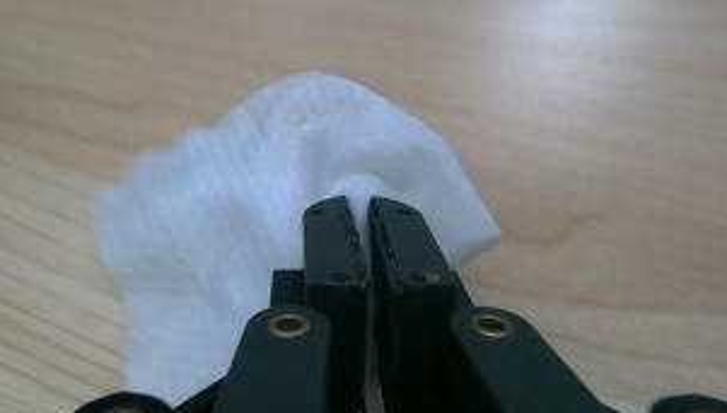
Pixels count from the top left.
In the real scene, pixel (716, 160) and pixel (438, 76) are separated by 3.2 in, point to point.
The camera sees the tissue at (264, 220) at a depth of 4.6 in.
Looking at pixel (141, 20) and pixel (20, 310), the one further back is pixel (141, 20).
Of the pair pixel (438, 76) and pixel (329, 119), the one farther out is pixel (438, 76).
